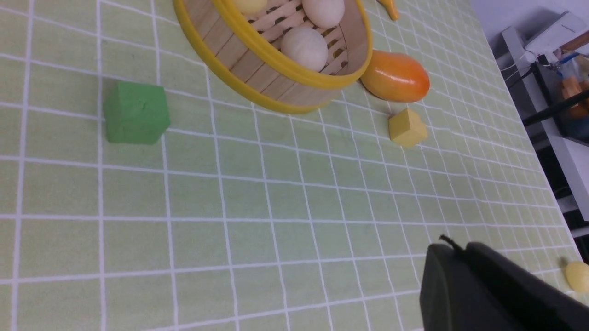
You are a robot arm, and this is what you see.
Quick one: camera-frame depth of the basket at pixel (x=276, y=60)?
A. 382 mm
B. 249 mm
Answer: A
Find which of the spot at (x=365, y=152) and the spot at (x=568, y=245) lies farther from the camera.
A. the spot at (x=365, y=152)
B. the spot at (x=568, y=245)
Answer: B
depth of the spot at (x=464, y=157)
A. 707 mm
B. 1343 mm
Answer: A
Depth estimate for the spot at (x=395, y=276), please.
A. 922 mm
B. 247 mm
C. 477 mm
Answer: C
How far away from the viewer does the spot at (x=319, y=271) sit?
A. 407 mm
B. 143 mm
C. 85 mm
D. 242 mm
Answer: A
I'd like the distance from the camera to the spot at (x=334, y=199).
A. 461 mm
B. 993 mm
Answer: A
